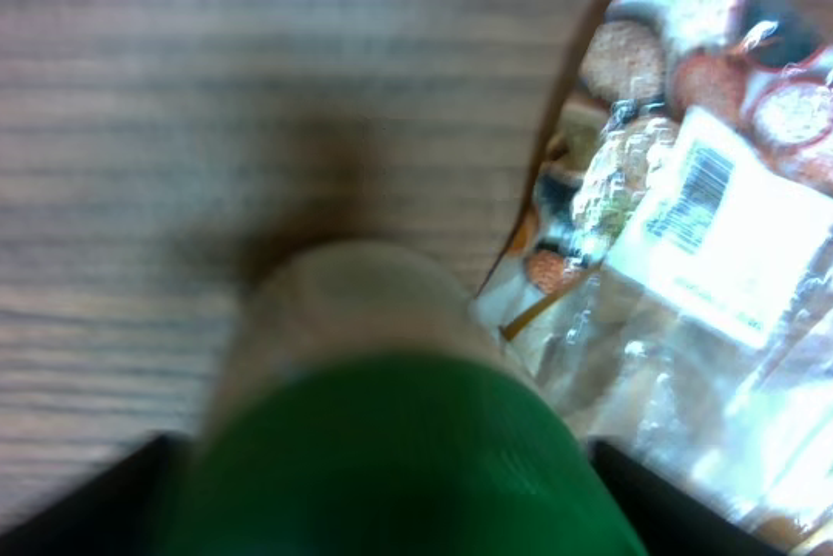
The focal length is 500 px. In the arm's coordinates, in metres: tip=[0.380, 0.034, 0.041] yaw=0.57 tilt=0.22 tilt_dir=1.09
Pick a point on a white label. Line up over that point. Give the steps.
White label: pixel (724, 233)
Spot straight below the gripper: (354, 348)
Error right in the image ≈ 0.083 m
Error up in the image ≈ 0.036 m
Image right, in the arm's axes = (cos(yaw), sin(yaw)) = (cos(0.57), sin(0.57)) = (0.842, 0.540)
Image up, in the arm's axes = (-sin(yaw), cos(yaw)) = (-0.540, 0.842)
Move = error right · image right + error up · image up = 0.083 · (0.842, 0.540) + 0.036 · (-0.540, 0.842) = (0.050, 0.075) m
Goal = tip + move = (0.380, 0.034) + (0.050, 0.075) = (0.430, 0.109) m
Distance to move = √(0.050² + 0.075²) = 0.090 m
Lined up already (within 0.02 m)? 0.090 ≥ 0.02, so no
